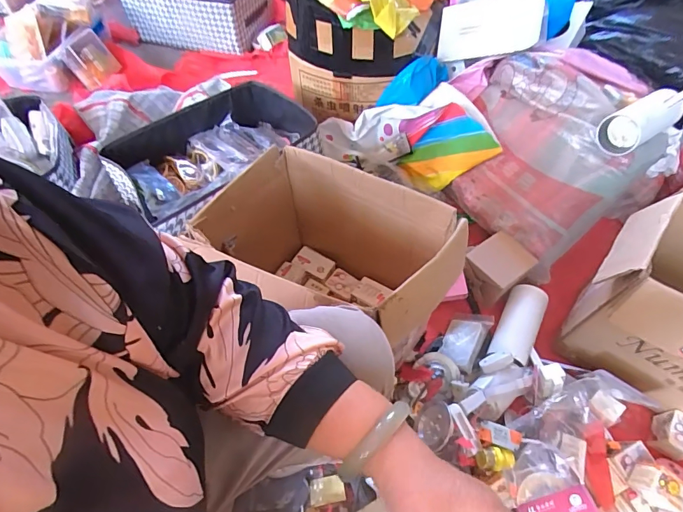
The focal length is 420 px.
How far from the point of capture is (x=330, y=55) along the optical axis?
97.2 centimetres

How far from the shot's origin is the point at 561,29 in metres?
1.159

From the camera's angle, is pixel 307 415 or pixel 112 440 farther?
pixel 307 415

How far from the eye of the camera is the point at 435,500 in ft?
0.854

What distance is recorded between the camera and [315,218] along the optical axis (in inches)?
33.31

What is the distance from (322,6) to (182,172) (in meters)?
0.465

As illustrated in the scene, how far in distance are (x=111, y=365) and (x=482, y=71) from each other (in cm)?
105.4

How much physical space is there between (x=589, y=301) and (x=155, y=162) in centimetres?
99.7

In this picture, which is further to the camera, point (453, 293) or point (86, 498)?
point (453, 293)

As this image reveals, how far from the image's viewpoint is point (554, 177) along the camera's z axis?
2.935 ft

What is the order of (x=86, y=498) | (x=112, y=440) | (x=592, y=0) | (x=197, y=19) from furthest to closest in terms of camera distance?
(x=197, y=19) → (x=592, y=0) → (x=112, y=440) → (x=86, y=498)

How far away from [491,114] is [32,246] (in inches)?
39.81

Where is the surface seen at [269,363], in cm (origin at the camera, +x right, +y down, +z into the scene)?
(-5.6, 8.5, 32.4)

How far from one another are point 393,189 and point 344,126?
1.530 feet

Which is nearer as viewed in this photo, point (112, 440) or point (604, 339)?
point (112, 440)

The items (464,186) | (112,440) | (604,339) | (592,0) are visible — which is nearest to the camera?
(112,440)

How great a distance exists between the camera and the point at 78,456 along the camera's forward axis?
0.212 meters

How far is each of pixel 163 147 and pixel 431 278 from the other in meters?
0.783

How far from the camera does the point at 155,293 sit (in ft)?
0.921

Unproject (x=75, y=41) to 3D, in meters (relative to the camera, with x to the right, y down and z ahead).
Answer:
(-0.926, -0.744, 1.516)

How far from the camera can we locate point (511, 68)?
0.937 m

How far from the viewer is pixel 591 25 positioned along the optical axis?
1.172 meters

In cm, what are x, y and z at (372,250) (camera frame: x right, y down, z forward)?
(6.0, -0.9, 81.4)
